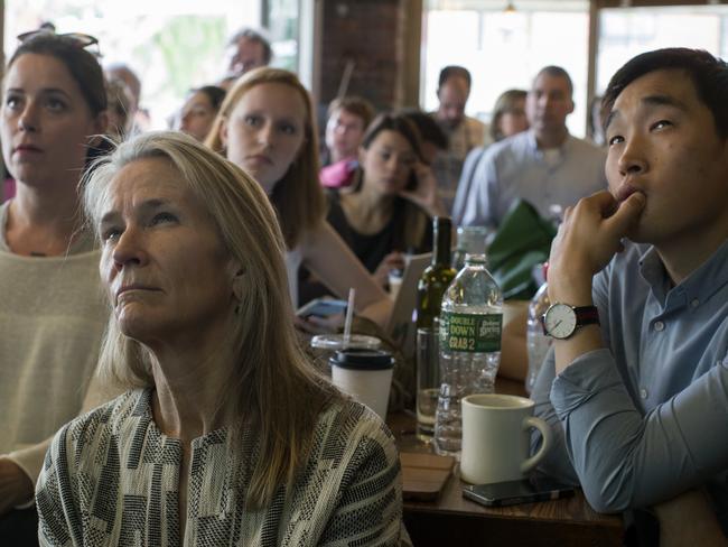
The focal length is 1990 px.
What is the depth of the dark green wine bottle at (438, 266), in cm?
281.3
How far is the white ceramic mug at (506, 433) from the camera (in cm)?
240.1
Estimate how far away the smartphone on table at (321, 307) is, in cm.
313.2
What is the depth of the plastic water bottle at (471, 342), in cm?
266.5
